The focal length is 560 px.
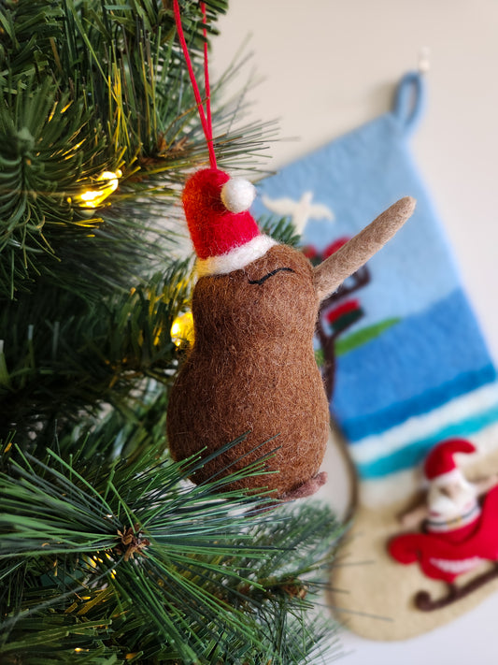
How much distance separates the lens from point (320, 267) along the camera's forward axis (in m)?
0.27

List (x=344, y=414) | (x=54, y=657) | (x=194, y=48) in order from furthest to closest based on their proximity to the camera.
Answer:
(x=344, y=414), (x=194, y=48), (x=54, y=657)

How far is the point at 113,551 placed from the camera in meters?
0.23

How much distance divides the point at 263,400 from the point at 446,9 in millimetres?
876

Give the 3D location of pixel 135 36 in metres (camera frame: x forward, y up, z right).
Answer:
(0.31, 0.16, -0.06)

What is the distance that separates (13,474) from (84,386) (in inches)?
3.3

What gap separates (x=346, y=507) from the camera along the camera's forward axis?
88cm

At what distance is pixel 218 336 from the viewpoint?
0.26 metres

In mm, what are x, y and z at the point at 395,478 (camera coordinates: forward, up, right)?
(850, -221, 222)

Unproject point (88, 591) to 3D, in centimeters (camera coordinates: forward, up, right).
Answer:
(28, -13, -8)

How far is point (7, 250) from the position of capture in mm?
286

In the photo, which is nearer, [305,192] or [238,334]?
[238,334]

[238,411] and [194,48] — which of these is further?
[194,48]

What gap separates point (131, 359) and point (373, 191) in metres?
0.62

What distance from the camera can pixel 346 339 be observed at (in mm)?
849

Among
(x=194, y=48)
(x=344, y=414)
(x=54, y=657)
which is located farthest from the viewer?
(x=344, y=414)

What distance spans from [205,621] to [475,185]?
2.67 ft

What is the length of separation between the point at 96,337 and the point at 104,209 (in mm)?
89

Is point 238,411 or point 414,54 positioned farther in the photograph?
point 414,54

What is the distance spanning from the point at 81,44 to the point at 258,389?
0.71ft

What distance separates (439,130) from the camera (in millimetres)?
891

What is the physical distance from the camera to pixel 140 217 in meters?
0.35

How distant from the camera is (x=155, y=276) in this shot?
0.38 meters
